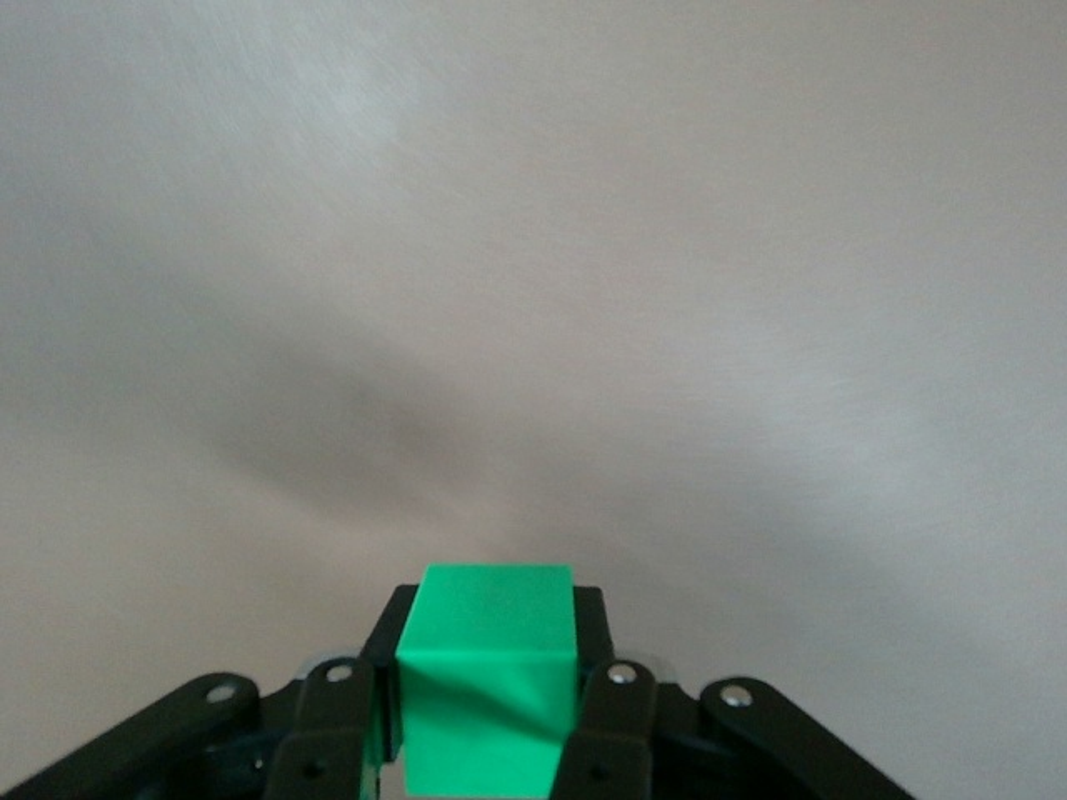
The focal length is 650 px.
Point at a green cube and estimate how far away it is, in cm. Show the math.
Location: (487, 654)
Edge pixels: (400, 681), (577, 681)
Size in pixels = 577 - 400 = 177 px
Real size: about 3.4 cm
Distance = focal length * real size / size in pixels = 650 * 3.4 / 177 = 12.5 cm
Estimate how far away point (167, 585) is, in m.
0.229
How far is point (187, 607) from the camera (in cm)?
23.1
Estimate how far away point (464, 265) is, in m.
0.210
